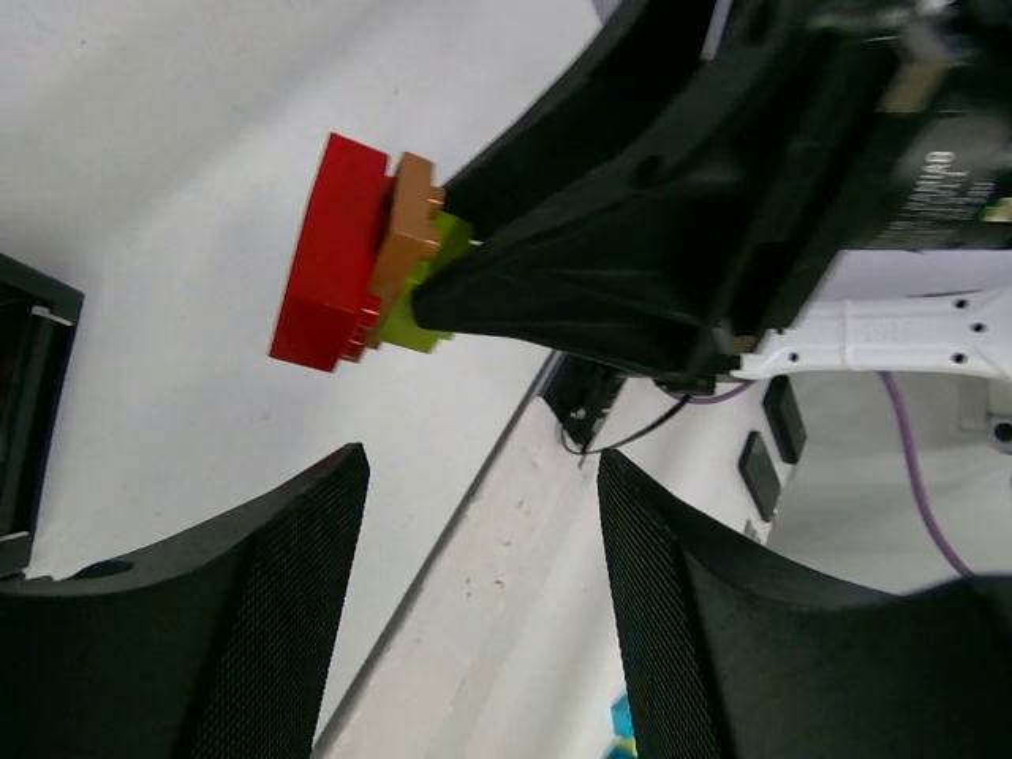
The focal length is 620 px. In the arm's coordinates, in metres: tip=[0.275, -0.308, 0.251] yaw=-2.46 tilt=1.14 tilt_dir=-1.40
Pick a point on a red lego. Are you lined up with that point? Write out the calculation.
Red lego: at (328, 315)
Going straight down, the gripper lands at: (154, 426)
Error right in the picture ≈ -0.024 m (measured parallel to the ground, though from here the point appears right of the landing spot)
Error up in the picture ≈ 0.035 m
Picture right, in the arm's axes = (cos(yaw), sin(yaw)) = (cos(-2.46), sin(-2.46)) = (-0.777, -0.630)
Picture up, in the arm's axes = (-sin(yaw), cos(yaw)) = (0.630, -0.777)
Move = error right × picture right + error up × picture up = -0.024 × (-0.777, -0.630) + 0.035 × (0.630, -0.777) = (0.041, -0.012) m
Target = tip + move = (0.275, -0.308) + (0.041, -0.012) = (0.316, -0.320) m
Distance to move = √(0.041² + (-0.012)²) = 0.043 m
Lined up (within 0.02 m)? 0.043 ≥ 0.02, so no
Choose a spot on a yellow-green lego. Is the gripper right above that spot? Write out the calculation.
Yellow-green lego: at (402, 332)
Going straight down, the gripper lands at: (154, 426)
Error right in the picture ≈ 0.007 m
Error up in the picture ≈ 0.034 m
Picture right, in the arm's axes = (cos(yaw), sin(yaw)) = (cos(-2.46), sin(-2.46)) = (-0.777, -0.630)
Picture up, in the arm's axes = (-sin(yaw), cos(yaw)) = (0.630, -0.777)
Move = error right × picture right + error up × picture up = 0.007 × (-0.777, -0.630) + 0.034 × (0.630, -0.777) = (0.016, -0.031) m
Target = tip + move = (0.275, -0.308) + (0.016, -0.031) = (0.291, -0.339) m
Distance to move = √(0.016² + (-0.031)²) = 0.035 m
Lined up (within 0.02 m)? 0.035 ≥ 0.02, so no
